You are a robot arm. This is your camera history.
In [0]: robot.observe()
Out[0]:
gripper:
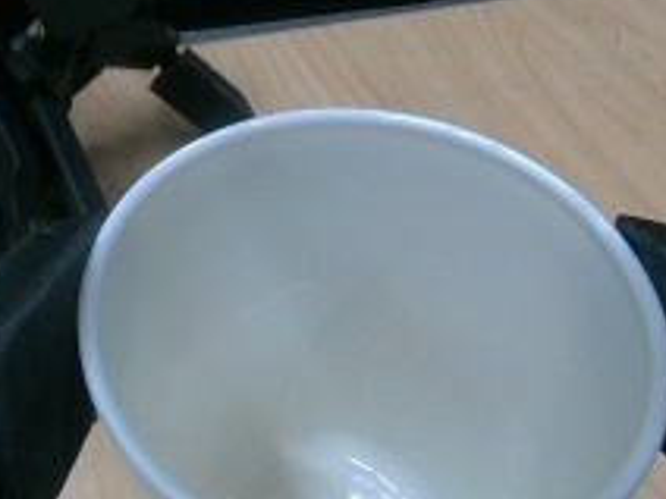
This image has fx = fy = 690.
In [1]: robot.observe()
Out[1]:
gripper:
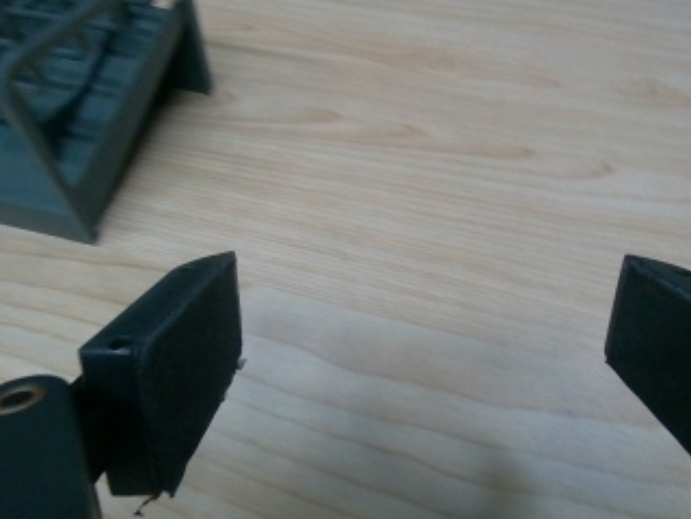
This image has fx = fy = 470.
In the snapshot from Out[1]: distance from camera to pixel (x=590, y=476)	11.5 cm
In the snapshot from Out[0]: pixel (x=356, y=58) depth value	35.6 cm
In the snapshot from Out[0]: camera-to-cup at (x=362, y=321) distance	13.3 cm
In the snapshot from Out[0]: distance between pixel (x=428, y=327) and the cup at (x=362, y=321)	1.3 cm
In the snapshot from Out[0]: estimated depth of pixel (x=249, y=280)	11.8 cm
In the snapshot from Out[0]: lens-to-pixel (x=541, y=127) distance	32.5 cm
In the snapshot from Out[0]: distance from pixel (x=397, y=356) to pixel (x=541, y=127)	22.2 cm
